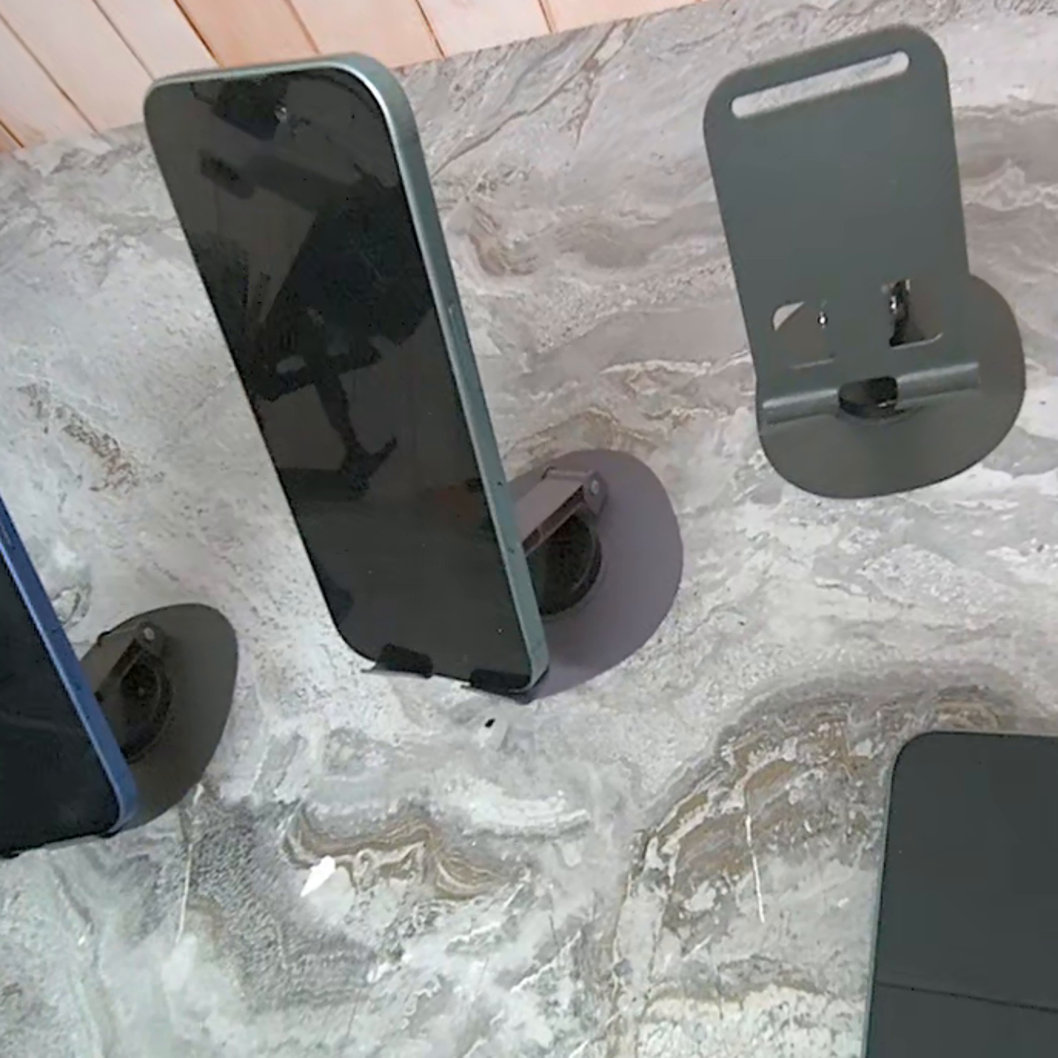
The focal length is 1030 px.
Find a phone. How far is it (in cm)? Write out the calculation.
Position in the image: (285, 145)
Edge pixels: (265, 68), (423, 672)
Span in the image = √((423 - 265)² + (672 - 68)²) = 624 px
Actual span ≈ 14.4 cm
Distance = focal length × actual span / span in the image = 1030 × 14.4 / 624 = 23.8 cm
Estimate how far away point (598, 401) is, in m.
0.368
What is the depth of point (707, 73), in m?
0.430
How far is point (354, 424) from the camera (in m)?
0.253
